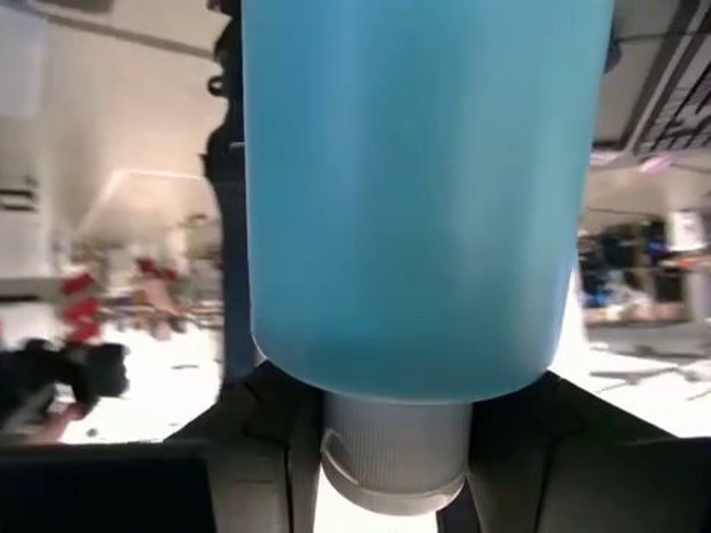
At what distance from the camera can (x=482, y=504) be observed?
8.7 centimetres

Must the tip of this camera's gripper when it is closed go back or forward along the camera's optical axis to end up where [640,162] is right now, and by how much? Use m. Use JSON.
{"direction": "forward", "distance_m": 0.564}

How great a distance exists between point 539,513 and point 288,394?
39 mm

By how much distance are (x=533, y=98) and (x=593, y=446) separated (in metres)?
0.044

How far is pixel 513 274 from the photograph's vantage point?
6.8 cm

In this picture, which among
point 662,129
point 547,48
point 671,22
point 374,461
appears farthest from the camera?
point 662,129

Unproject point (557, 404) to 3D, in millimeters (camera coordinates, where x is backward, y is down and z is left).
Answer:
(-69, 20, -29)

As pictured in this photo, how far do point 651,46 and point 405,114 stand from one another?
0.423m

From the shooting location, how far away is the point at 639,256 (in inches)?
135.35

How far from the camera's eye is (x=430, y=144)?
62mm

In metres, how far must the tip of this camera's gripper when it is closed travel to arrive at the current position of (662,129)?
0.584

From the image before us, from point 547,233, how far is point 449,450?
0.041 m

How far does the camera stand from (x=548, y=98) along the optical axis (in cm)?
6.3

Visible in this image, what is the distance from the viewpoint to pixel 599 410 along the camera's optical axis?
6.7cm

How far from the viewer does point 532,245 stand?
0.224 feet

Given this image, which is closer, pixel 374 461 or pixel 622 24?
pixel 374 461

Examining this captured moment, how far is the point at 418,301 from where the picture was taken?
2.62 inches

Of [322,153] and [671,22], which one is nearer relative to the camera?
[322,153]

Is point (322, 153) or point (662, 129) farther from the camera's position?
point (662, 129)

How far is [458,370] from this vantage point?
6.9cm

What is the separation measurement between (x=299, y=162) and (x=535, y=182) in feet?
0.106

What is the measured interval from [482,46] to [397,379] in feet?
0.148

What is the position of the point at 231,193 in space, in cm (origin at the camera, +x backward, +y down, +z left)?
(-43.6, -6.7, 11.2)

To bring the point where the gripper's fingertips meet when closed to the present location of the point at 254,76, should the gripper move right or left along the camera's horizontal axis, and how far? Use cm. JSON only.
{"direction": "left", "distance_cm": 2.4}

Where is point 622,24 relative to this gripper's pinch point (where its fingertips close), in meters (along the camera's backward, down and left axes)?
(-0.252, -0.200, -0.192)

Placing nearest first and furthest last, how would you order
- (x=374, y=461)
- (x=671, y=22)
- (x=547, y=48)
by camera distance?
(x=547, y=48) → (x=374, y=461) → (x=671, y=22)

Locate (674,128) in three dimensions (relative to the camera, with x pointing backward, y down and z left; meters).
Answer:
(-0.544, -0.157, -0.361)
